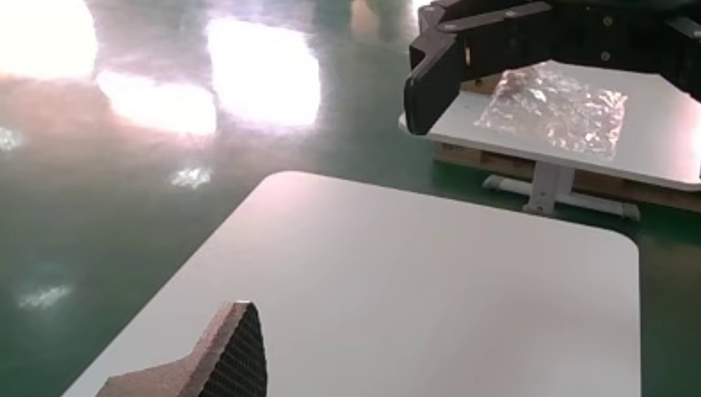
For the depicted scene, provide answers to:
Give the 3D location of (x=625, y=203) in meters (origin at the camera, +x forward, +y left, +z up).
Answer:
(2.239, -0.820, -0.014)

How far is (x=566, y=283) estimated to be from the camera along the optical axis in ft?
3.120

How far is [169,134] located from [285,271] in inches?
68.78

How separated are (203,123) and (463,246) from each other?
1815 millimetres

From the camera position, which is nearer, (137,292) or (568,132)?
(568,132)

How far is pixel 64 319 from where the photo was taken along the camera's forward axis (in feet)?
5.931

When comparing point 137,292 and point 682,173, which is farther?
point 137,292

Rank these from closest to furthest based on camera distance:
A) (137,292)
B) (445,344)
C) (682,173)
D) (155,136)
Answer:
1. (445,344)
2. (682,173)
3. (137,292)
4. (155,136)

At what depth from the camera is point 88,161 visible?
244.8 centimetres

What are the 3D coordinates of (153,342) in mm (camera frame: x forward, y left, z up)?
(851, 208, -156)

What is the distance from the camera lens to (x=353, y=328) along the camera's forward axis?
0.875 meters

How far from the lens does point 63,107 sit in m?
2.769

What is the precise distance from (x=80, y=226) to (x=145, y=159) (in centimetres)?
39.7

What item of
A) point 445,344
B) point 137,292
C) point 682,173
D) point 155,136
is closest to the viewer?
point 445,344

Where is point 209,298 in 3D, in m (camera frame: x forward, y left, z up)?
(0.922, 0.162, -0.118)

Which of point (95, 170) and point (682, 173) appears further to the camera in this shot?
point (95, 170)

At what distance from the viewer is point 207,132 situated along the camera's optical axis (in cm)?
264.9

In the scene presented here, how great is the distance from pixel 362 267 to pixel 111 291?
1092mm

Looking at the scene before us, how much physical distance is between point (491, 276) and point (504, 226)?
12.4cm

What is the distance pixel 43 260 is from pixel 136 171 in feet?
1.552

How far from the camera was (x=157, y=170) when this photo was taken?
241.8cm

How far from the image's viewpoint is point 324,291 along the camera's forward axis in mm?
933

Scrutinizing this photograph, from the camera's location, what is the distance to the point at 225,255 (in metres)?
1.002
